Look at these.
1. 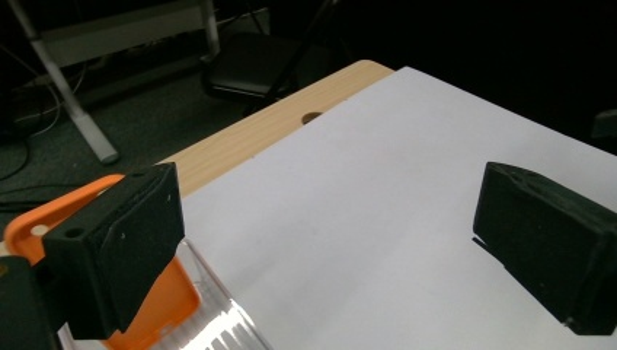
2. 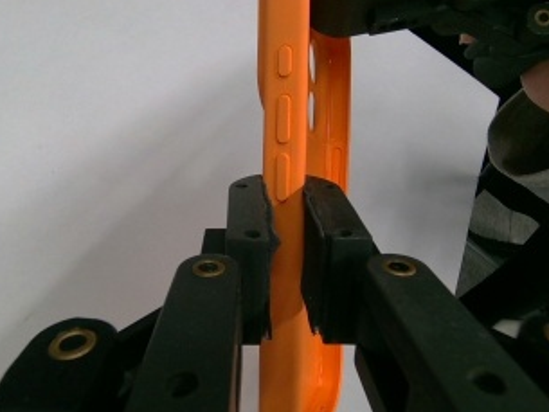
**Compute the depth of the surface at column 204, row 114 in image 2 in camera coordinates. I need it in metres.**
about 0.263 m

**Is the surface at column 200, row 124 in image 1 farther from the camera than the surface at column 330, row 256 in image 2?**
yes

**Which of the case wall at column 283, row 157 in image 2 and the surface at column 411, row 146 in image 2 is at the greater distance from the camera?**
the surface at column 411, row 146 in image 2

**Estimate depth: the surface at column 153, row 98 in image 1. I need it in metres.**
about 1.604 m

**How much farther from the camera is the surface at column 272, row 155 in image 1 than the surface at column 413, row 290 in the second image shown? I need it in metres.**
0.374 m

